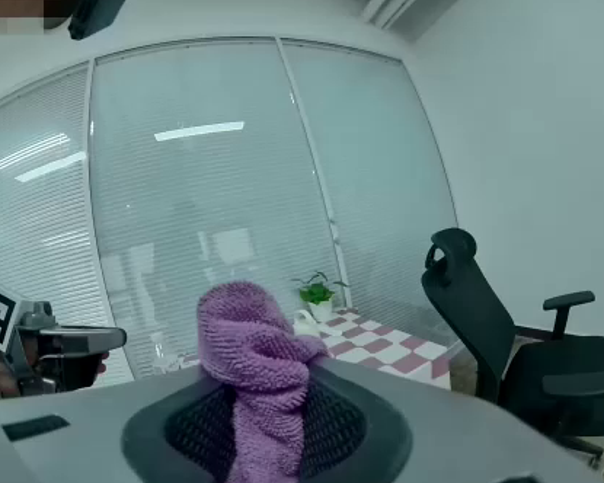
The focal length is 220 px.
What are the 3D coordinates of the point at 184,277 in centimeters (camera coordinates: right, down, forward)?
(-51.0, 15.6, 86.3)

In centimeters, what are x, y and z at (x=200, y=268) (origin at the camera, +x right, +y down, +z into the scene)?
(-44.4, 11.9, 89.2)

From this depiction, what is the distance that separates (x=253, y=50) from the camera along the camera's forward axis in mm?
1057

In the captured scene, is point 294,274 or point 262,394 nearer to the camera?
point 262,394

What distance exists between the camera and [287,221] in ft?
3.465

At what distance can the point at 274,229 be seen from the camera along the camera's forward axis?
1.030 m

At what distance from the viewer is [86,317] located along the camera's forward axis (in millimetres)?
665

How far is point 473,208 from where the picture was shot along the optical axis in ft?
4.693

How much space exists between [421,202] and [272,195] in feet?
3.347

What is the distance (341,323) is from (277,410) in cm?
87.5

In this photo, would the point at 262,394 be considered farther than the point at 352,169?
No

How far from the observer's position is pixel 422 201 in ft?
4.654

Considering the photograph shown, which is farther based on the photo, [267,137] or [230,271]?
[267,137]

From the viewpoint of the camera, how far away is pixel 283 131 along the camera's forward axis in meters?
1.081

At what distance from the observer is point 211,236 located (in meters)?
0.921

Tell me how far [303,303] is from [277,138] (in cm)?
84.4

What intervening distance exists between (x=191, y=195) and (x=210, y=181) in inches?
4.34

